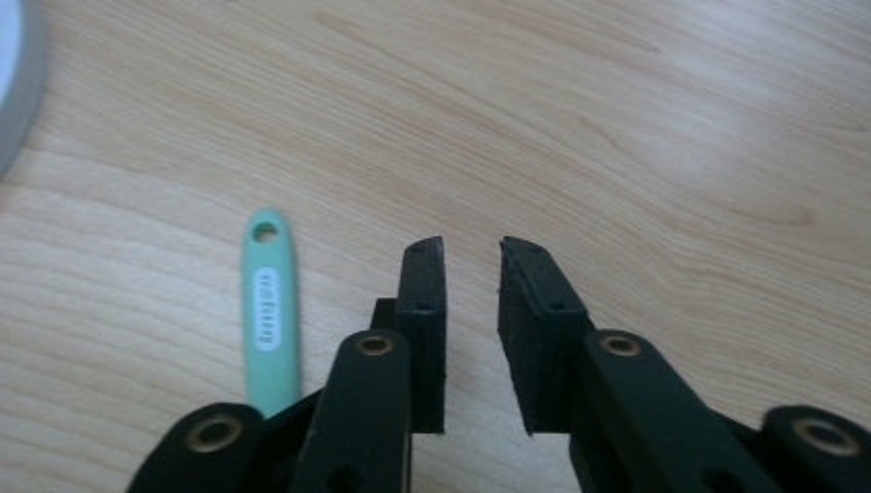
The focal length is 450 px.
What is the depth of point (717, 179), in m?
0.175
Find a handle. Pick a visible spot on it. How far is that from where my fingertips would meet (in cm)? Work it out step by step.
Where the fingertips would meet: at (470, 272), depth ~ 11.2 cm
Handle: at (270, 309), depth ~ 12.5 cm
Ahead = object depth - fingertip depth = 12.5 - 11.2 = 1.3 cm
Right of the fingertips ~ -5.5 cm
Down from the fingertips ~ 1.1 cm
Distance = sqrt(ahead**2 + right**2 + down**2) = sqrt(1.3**2 + (-5.5)**2 + 1.1**2) = 5.8 cm
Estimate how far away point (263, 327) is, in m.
0.123
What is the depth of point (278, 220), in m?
0.139
